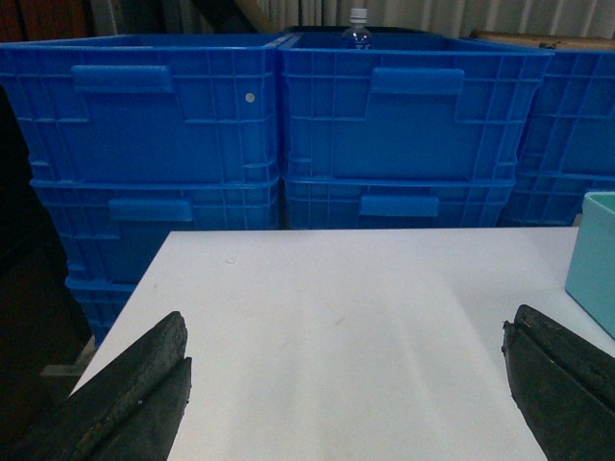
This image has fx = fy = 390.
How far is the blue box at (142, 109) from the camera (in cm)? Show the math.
Physical span: about 29.4 cm
Edge pixels: (13, 109), (276, 109)
Apparent span = 276 - 13 = 263 px
Distance from the camera = focal length * physical span / apparent span = 390 * 29.4 / 263 = 43.6 cm
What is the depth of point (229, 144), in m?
0.459
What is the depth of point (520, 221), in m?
0.590
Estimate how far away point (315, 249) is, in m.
0.468
